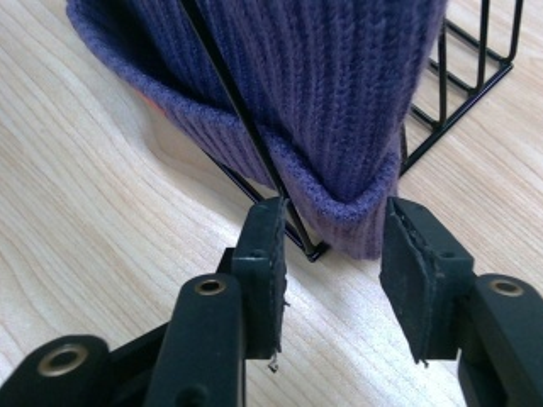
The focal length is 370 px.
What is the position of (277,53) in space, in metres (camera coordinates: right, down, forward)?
(0.001, -0.031, 0.076)

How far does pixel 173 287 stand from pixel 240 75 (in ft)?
0.343

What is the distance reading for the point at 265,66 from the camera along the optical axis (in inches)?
3.24

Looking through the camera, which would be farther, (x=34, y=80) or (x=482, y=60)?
(x=34, y=80)

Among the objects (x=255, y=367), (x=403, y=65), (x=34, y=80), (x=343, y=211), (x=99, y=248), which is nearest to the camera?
(x=403, y=65)

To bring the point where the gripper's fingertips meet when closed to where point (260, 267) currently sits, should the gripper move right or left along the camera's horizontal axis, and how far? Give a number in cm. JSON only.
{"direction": "left", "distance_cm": 2.0}

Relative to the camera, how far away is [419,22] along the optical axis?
0.195 feet

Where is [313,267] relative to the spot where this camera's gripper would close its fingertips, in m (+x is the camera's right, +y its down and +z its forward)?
(0.000, 0.022, 0.051)

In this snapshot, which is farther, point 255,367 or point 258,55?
point 255,367

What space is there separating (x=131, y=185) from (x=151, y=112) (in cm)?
4.2

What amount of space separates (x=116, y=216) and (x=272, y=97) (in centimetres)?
11.8

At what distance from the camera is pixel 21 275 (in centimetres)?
16.9

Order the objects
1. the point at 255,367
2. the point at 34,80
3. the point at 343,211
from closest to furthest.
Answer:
the point at 343,211, the point at 255,367, the point at 34,80

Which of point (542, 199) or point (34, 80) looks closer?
point (542, 199)

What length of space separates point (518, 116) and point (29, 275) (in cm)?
24.9

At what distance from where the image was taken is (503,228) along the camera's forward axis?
16.3 centimetres

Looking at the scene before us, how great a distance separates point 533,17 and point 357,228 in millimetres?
213

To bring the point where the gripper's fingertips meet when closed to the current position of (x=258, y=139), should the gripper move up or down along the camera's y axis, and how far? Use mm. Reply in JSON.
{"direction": "up", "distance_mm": 23}

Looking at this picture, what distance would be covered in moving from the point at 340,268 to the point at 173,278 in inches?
2.87

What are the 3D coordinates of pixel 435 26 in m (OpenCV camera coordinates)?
(0.028, -0.030, 0.060)

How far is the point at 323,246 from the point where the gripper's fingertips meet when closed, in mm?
54

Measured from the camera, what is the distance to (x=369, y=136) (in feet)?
0.253

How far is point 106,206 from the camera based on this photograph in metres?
0.179

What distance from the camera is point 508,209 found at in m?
0.167

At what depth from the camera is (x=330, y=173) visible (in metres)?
0.089

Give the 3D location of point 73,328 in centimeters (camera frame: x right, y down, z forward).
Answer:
(-8.1, 5.2, 16.0)

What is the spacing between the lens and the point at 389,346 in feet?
0.487
